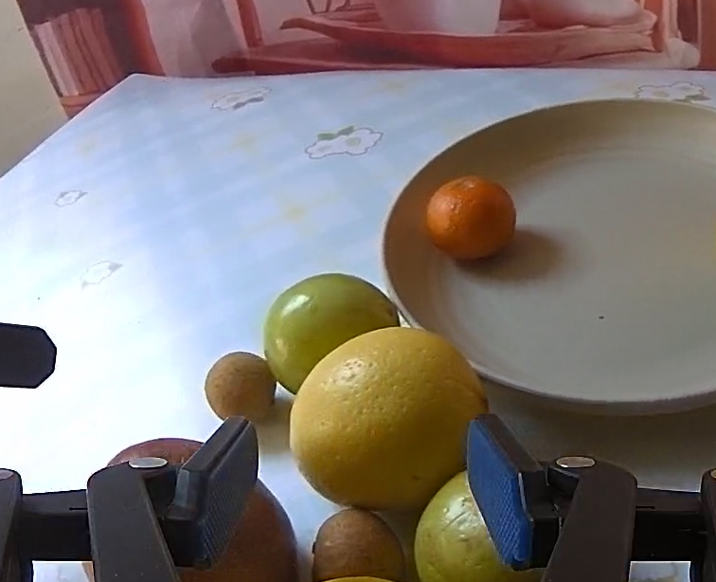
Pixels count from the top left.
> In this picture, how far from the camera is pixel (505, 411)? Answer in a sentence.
The image puts pixel (505, 411) at a depth of 24.1 cm.
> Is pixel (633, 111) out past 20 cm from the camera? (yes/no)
Yes.
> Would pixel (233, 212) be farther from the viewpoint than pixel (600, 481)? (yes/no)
Yes.
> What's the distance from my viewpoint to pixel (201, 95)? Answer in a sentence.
From where the picture was taken, pixel (201, 95) is about 54.5 cm away.
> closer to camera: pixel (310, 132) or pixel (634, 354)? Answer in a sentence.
Between pixel (310, 132) and pixel (634, 354), the one more in the foreground is pixel (634, 354).
